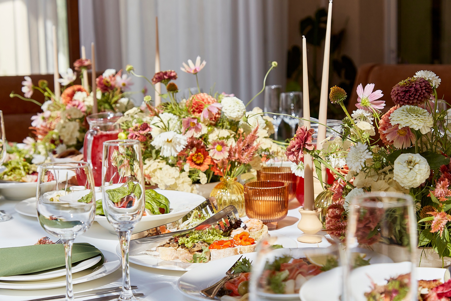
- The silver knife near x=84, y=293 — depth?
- Depth: 92.4cm.
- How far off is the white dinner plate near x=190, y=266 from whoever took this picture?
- Somewhere near 98.7cm.
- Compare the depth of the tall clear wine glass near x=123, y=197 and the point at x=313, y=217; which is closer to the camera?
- The tall clear wine glass near x=123, y=197, it seems.
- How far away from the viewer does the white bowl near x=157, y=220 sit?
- 113.1cm, roughly.
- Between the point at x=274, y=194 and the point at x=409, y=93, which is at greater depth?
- The point at x=274, y=194 is the more distant one.
